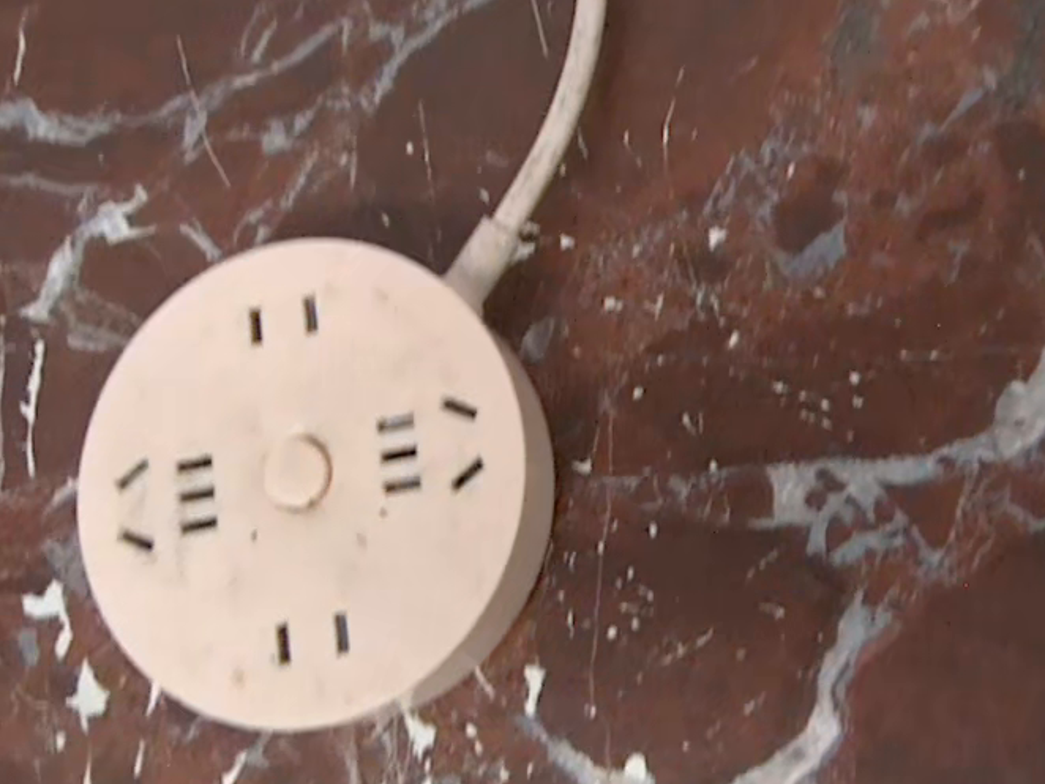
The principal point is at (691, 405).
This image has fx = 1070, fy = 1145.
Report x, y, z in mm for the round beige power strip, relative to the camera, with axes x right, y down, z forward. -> (-74, 10, 229)
